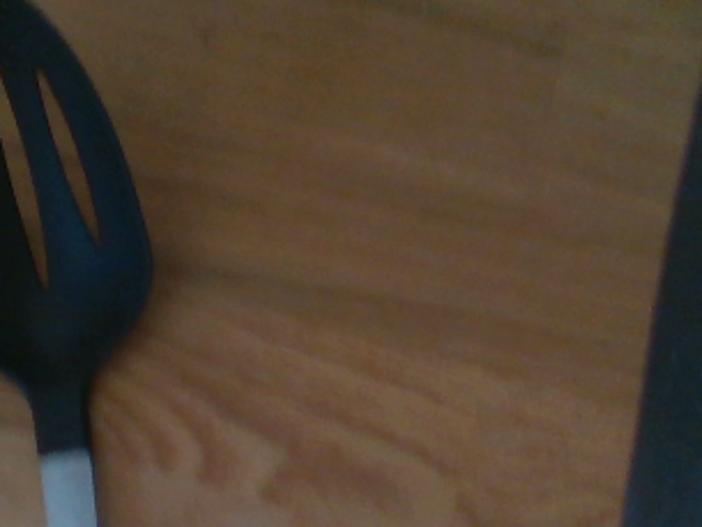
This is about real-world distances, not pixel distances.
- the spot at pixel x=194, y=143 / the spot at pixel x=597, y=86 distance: 11.9 cm
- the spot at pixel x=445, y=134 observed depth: 41.1 cm
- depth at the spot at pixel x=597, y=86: 41.9 cm
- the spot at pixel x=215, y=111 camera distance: 40.5 cm
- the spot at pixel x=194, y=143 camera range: 40.3 cm
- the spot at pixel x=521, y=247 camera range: 40.7 cm
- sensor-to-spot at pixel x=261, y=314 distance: 39.5 cm
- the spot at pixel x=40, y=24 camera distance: 38.0 cm
